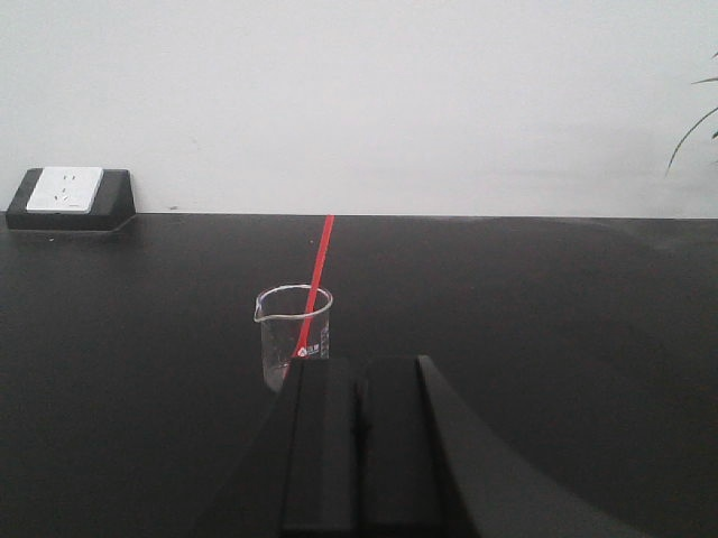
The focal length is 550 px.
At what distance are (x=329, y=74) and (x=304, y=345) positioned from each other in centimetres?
51.3

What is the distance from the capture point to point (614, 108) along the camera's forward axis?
842mm

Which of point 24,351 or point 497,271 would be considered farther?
point 497,271

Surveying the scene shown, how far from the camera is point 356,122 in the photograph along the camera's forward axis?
833 mm

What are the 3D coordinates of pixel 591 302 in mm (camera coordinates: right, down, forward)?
(250, 55, 595)

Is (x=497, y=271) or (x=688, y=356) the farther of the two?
(x=497, y=271)

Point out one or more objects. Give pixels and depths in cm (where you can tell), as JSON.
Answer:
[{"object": "socket", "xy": [67, 196], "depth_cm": 79.0}, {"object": "beaker", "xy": [294, 330]}]

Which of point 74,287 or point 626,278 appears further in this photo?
point 626,278

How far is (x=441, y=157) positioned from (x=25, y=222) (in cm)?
60.4

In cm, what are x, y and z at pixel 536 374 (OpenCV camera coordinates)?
(14.8, 10.3, 46.0)

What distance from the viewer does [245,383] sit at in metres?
0.43

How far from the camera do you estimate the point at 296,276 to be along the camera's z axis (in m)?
0.64

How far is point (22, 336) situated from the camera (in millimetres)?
498

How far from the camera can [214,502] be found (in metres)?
0.08

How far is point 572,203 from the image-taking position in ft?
2.94

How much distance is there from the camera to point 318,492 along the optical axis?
77 millimetres

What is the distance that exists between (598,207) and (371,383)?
0.89m
